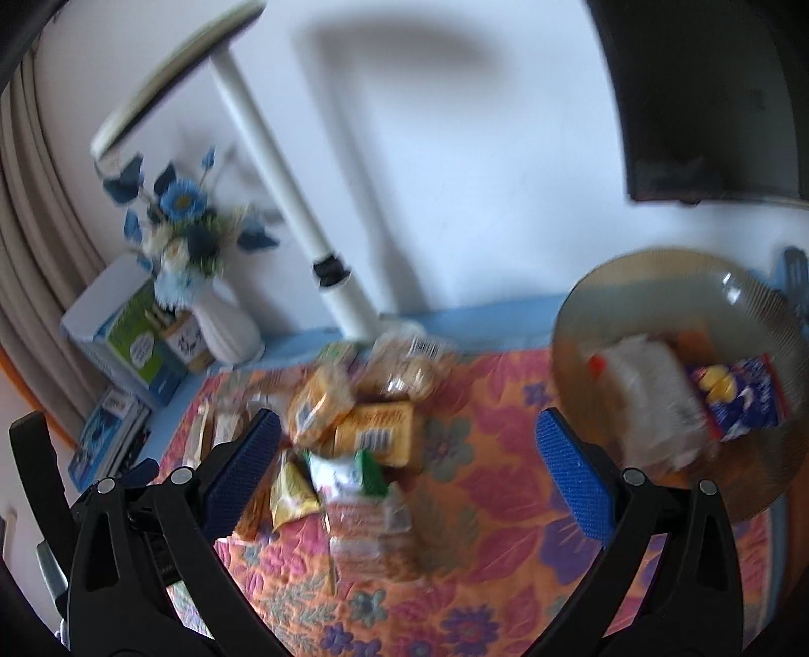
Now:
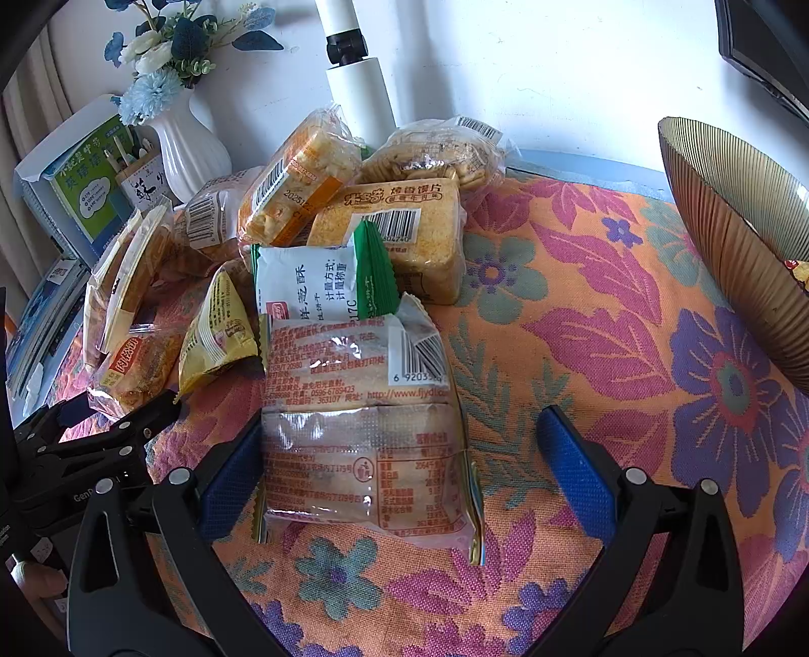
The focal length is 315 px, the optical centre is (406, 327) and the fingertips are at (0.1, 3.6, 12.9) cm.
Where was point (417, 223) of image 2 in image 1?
[391, 438]
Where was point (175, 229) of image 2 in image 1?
[245, 422]
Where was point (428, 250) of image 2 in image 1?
[399, 455]
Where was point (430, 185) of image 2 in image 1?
[397, 410]
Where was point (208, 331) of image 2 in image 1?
[289, 497]
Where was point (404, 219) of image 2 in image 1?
[384, 436]
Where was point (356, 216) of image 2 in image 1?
[358, 433]
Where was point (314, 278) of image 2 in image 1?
[342, 476]
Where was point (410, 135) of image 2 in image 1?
[383, 360]
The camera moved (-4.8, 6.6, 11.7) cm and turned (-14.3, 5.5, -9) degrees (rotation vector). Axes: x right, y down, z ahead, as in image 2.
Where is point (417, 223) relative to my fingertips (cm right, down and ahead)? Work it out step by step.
Same point in image 1: (391, 438)
Lens distortion: too large to triangulate
Estimated depth ≈ 12.6 cm
Right of the camera = (x - centre x) · depth / focal length = (417 - 406) · 12.6 / 315 = 0.4 cm
Down from the camera = (y - centre y) · depth / focal length = (223 - 327) · 12.6 / 315 = -4.2 cm
Offset = (right, down, depth) - fingertips = (0.4, -4.2, 12.6) - (0.1, 3.6, 12.9) = (0.3, -7.8, -0.3) cm
Between the fingers? no
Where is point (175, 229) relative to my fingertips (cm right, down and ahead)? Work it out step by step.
Same point in image 1: (245, 422)
Lens distortion: too large to triangulate
Estimated depth ≈ 17.8 cm
Right of the camera ≈ -17.2 cm
Down from the camera ≈ -7.3 cm
Offset = (right, down, depth) - fingertips = (-17.2, -7.3, 17.8) - (0.1, 3.6, 12.9) = (-17.3, -10.9, 4.9) cm
Between the fingers? no
